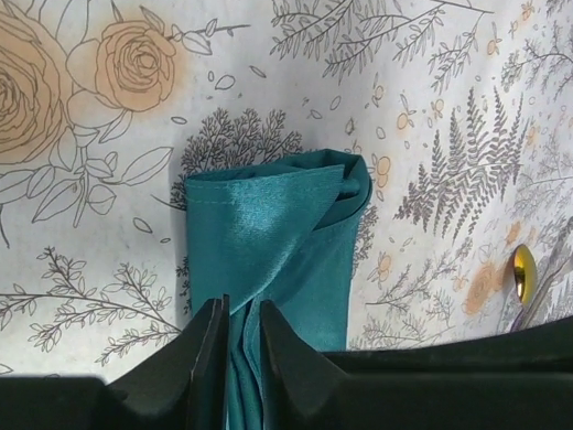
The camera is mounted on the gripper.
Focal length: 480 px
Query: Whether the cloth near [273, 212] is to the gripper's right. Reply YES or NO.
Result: YES
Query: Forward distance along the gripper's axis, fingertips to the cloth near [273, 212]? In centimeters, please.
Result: The approach depth from the fingertips to the cloth near [273, 212] is about 3.7 cm.
